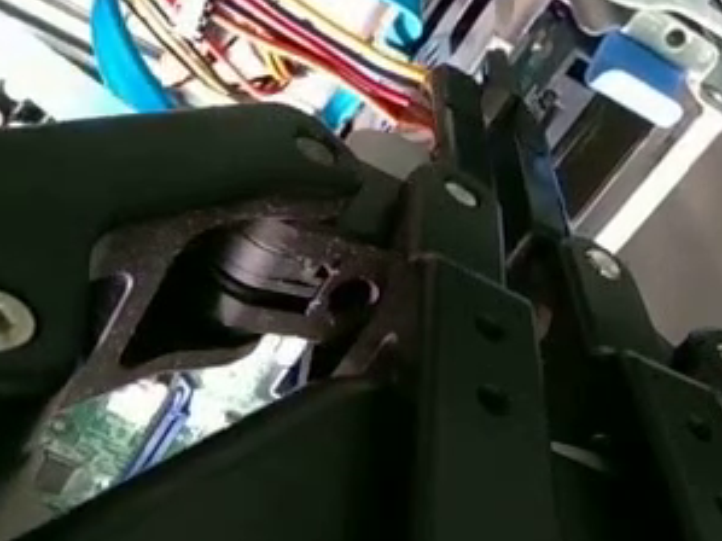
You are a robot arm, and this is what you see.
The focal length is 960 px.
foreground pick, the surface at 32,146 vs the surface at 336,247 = The surface at 32,146
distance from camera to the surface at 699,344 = 11.9 centimetres
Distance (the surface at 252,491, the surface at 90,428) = 35.6 centimetres
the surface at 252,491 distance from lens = 7.4 centimetres
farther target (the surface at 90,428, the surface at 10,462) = The surface at 90,428
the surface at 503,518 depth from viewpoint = 7.2 centimetres
